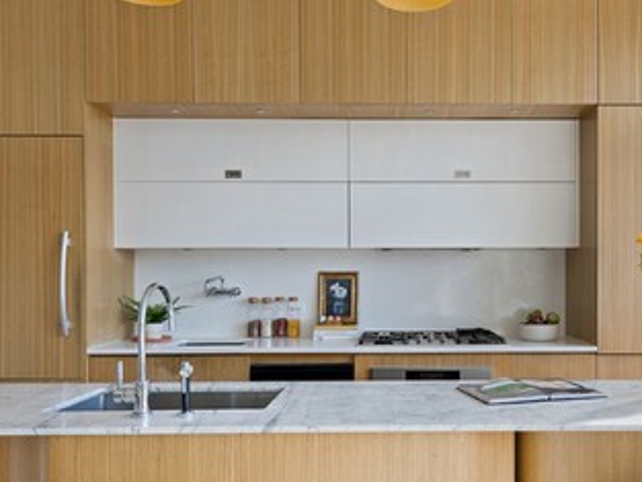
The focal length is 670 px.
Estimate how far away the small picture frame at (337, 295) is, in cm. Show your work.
Edge pixels: (338, 271), (338, 325)
Actual size ≈ 31.6 cm
Size in pixels = 325 − 271 = 54 px
Distance = focal length × actual size ÷ size in pixels = 670 × 31.6 ÷ 54 = 392.1 cm
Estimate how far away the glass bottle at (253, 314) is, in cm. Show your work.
Edge pixels: (254, 296), (254, 338)
Actual size ≈ 24.5 cm
Size in pixels = 338 − 296 = 42 px
Distance = focal length × actual size ÷ size in pixels = 670 × 24.5 ÷ 42 = 390.8 cm
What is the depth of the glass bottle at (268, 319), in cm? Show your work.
Edge pixels: (266, 296), (269, 338)
Actual size ≈ 24.1 cm
Size in pixels = √((269 − 266)² + (338 − 296)²) = 42 px
Distance = focal length × actual size ÷ size in pixels = 670 × 24.1 ÷ 42 = 384.5 cm
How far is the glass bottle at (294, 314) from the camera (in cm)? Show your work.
Edge pixels: (295, 295), (294, 338)
Actual size ≈ 24.9 cm
Size in pixels = √((295 − 294)² + (338 − 295)²) = 43 px
Distance = focal length × actual size ÷ size in pixels = 670 × 24.9 ÷ 43 = 388.0 cm
